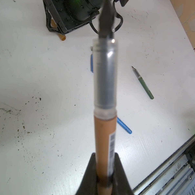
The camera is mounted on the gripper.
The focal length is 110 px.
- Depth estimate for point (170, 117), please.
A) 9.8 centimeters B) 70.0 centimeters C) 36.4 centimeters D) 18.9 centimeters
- C) 36.4 centimeters
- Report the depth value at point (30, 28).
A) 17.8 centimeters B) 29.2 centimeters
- B) 29.2 centimeters
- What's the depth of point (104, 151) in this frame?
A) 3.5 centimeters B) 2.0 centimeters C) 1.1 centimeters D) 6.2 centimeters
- D) 6.2 centimeters
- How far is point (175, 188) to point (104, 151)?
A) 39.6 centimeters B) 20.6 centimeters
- A) 39.6 centimeters
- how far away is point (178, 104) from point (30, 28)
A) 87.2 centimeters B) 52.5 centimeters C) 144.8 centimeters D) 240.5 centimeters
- B) 52.5 centimeters
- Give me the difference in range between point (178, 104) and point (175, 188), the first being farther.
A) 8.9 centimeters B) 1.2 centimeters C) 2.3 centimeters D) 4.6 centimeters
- A) 8.9 centimeters
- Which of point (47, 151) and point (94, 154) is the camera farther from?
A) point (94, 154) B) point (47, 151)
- B) point (47, 151)
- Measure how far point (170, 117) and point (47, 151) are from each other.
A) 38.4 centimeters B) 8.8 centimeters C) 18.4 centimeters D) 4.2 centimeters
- A) 38.4 centimeters
